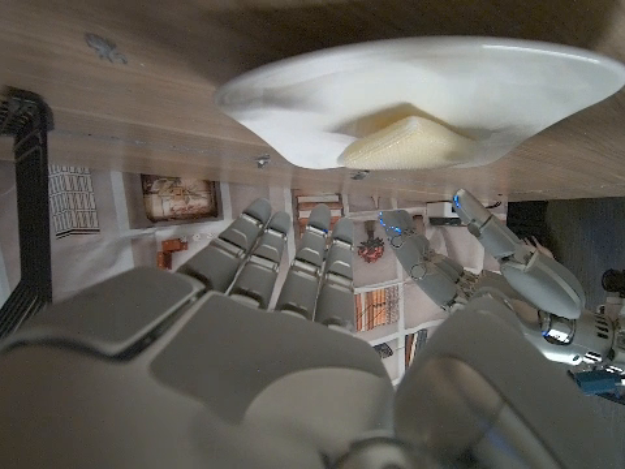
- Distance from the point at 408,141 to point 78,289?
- roughly 0.628 meters
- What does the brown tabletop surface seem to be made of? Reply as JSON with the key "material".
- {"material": "wood or wood-effect laminate"}
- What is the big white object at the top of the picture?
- A white plate or shallow dish
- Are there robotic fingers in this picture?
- Yes, several grey robotic fingers are in view.
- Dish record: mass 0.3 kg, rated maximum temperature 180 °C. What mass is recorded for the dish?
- The dish's recorded mass is 0.3 kg.
